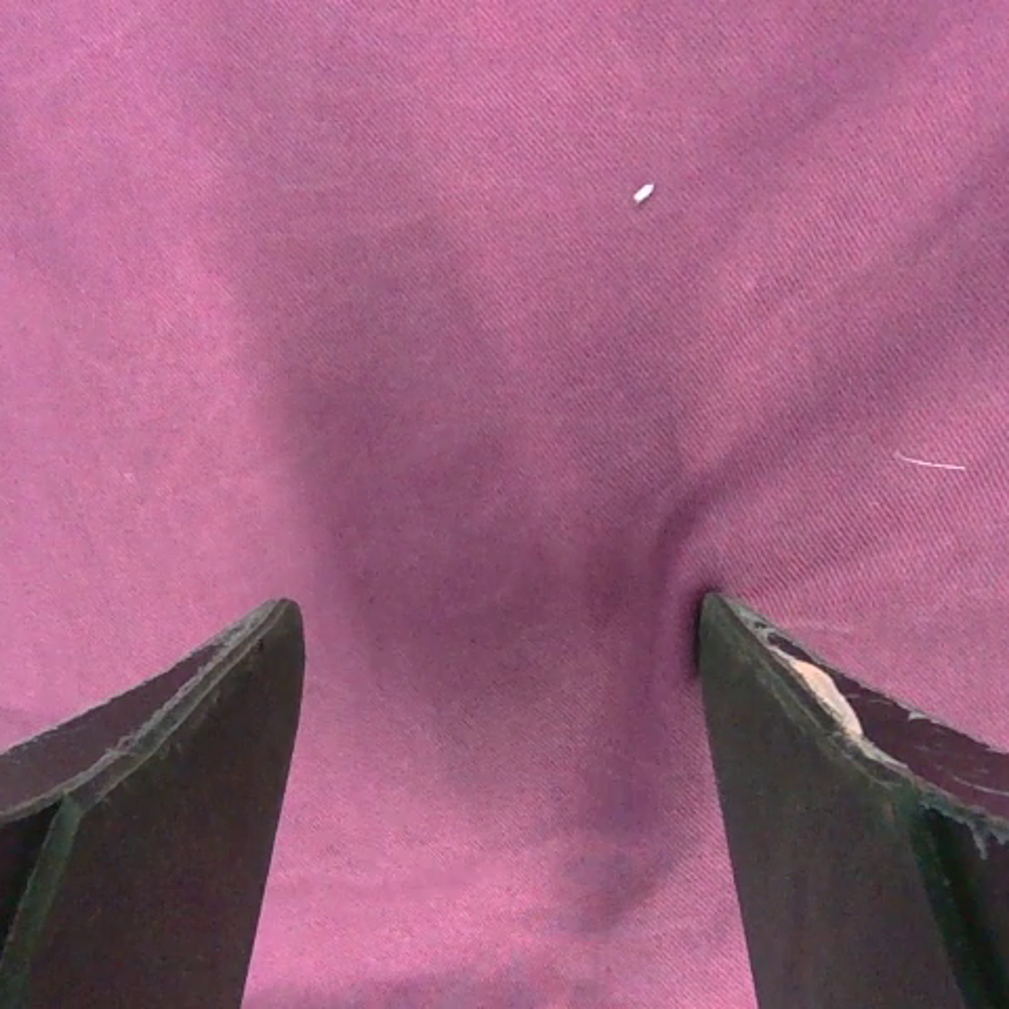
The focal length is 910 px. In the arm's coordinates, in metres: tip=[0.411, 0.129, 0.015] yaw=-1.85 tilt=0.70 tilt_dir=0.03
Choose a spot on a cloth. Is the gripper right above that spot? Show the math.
Cloth: pixel (268, 324)
Spot straight below the gripper: (498, 618)
Error right in the image: about -0.037 m
Error up in the image: about 0.049 m
Image right, in the arm's axes = (cos(yaw), sin(yaw)) = (cos(-1.85), sin(-1.85)) = (-0.276, -0.961)
Image up, in the arm's axes = (-sin(yaw), cos(yaw)) = (0.961, -0.276)
Move = error right * image right + error up * image up = -0.037 * (-0.276, -0.961) + 0.049 * (0.961, -0.276) = (0.057, 0.022) m
New position = tip + move = (0.411, 0.129) + (0.057, 0.022) = (0.468, 0.151) m
Length of the move = sqrt(0.057^2 + 0.022^2) = 0.061 m
Lined up (within 0.02 m)? 0.061 >= 0.02, so no
